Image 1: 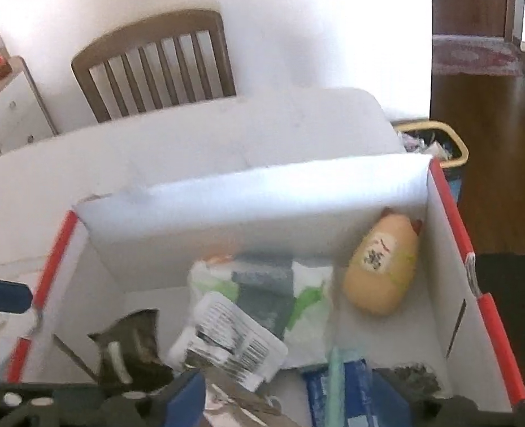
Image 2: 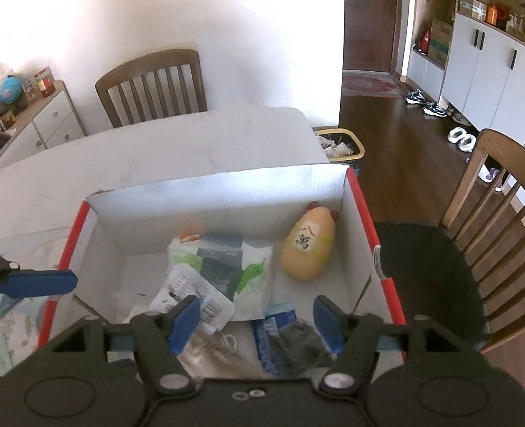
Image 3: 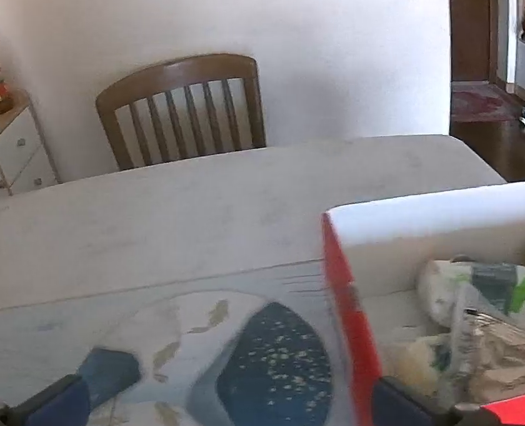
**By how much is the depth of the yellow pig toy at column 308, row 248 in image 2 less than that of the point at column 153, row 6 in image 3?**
93.5 cm

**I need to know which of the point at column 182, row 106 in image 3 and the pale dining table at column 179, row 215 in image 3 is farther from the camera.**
the point at column 182, row 106 in image 3

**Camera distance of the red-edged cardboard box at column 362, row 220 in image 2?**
~22.5 cm

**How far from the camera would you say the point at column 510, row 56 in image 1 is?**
~233.1 cm

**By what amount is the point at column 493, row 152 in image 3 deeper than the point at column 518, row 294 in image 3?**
~184.8 cm

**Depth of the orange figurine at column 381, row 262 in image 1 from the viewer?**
~28.2 cm

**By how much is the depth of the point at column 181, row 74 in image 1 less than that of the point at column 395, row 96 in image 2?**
98.1 cm

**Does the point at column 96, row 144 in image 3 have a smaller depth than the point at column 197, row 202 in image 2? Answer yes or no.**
no

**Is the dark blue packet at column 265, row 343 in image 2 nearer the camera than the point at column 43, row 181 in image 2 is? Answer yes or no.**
yes

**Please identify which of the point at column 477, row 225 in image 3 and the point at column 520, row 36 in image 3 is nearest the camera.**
the point at column 477, row 225 in image 3

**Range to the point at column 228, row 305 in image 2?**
~24.7 cm

